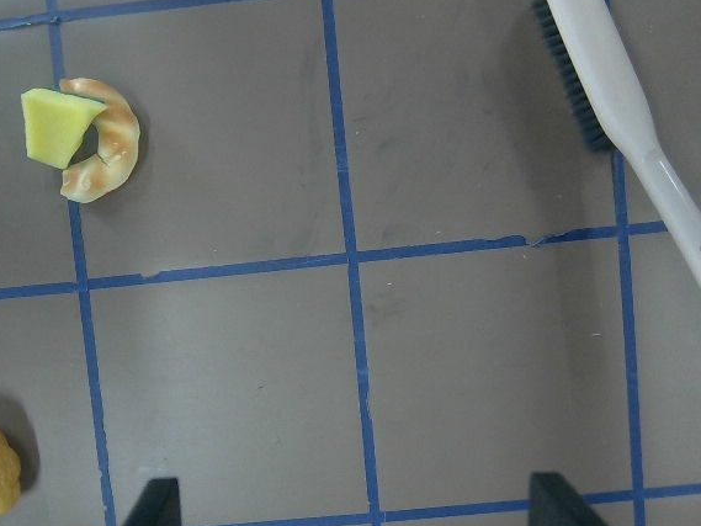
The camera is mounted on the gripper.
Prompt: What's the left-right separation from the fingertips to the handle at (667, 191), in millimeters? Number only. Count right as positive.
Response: 263

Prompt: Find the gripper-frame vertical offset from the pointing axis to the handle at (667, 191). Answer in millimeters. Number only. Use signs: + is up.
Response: 101

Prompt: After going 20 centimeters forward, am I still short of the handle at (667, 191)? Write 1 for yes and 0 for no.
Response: 1

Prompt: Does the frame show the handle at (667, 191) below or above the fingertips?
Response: above

